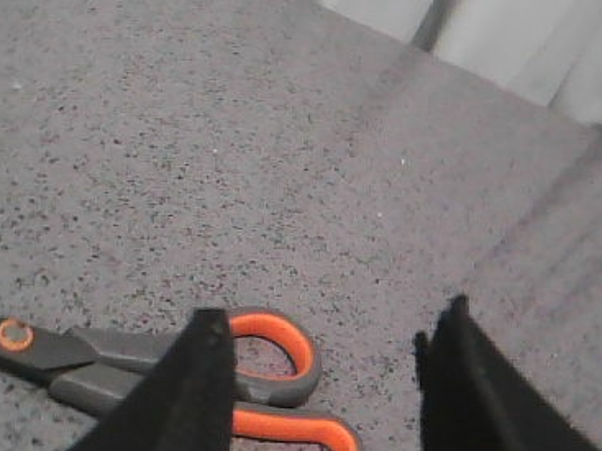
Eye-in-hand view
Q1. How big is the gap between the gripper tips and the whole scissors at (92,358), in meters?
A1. 0.157

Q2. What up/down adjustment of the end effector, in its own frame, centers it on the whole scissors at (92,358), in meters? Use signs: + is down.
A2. 0.079

